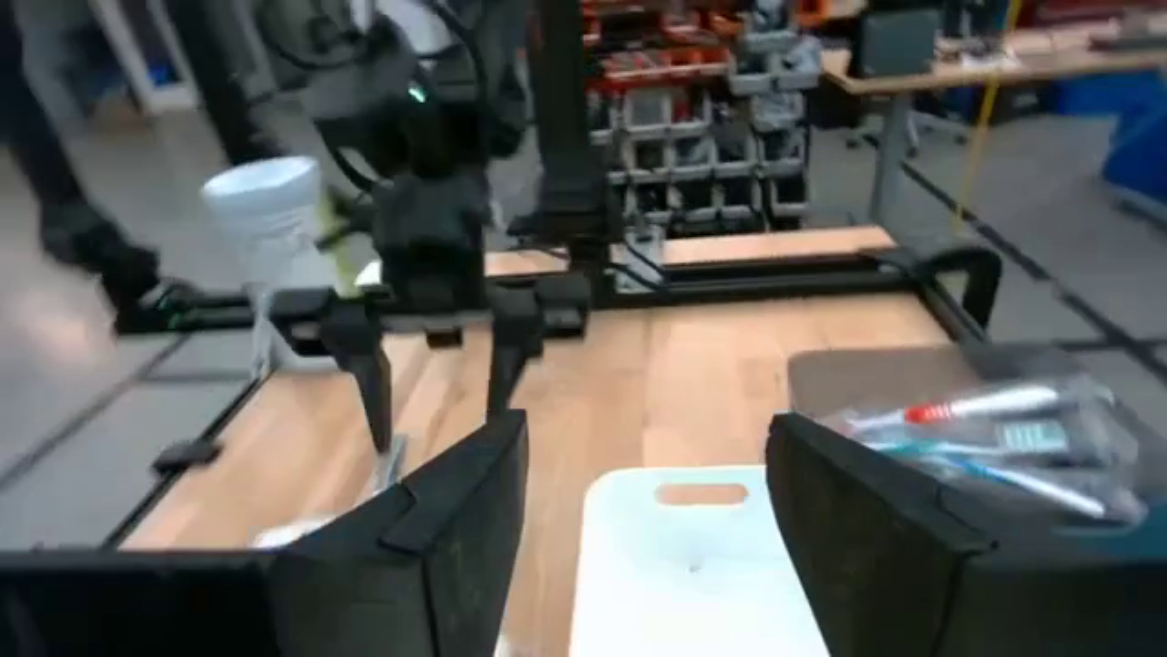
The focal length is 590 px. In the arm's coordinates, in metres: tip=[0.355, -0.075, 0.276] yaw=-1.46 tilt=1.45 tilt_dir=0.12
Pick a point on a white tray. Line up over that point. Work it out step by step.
White tray: at (686, 581)
Where the gripper would land: below the image
Error right in the image ≈ 0.031 m
Error up in the image ≈ 0.185 m
Image right, in the arm's axes = (cos(yaw), sin(yaw)) = (cos(-1.46), sin(-1.46)) = (0.111, -0.994)
Image up, in the arm's axes = (-sin(yaw), cos(yaw)) = (0.994, 0.111)
Move = error right * image right + error up * image up = 0.031 * (0.111, -0.994) + 0.185 * (0.994, 0.111) = (0.187, -0.010) m
New position = tip + move = (0.355, -0.075) + (0.187, -0.010) = (0.542, -0.085) m
Distance to move = sqrt(0.187^2 + (-0.010)^2) = 0.187 m
Lined up before the move (within 0.02 m)? 0.187 >= 0.02, so no
